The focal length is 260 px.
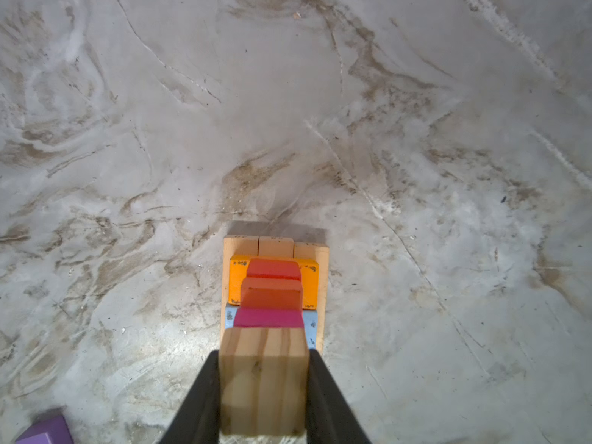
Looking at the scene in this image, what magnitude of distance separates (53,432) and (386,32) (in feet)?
1.226

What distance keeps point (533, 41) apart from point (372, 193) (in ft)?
0.477

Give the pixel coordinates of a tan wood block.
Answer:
(264, 386)

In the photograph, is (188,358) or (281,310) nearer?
(281,310)

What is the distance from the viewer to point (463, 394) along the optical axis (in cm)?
21.7

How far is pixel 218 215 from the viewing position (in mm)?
186

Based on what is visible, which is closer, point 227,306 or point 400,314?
point 227,306

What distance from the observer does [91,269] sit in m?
0.180

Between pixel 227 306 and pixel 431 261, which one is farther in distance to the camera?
pixel 431 261

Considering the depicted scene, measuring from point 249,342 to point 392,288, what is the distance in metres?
0.144

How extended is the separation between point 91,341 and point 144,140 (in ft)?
0.505

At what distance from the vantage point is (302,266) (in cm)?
16.6

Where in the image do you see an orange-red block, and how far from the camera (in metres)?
[271,298], 0.117 metres

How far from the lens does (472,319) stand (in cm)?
21.2

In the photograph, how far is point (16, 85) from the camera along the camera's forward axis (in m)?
0.163

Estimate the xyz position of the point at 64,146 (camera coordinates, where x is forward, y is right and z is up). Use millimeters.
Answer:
(170, -173, 53)

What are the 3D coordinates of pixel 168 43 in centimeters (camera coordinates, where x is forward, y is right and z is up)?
(17.2, -9.2, 12.1)

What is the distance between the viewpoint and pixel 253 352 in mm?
85

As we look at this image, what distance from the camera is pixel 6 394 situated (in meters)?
0.182
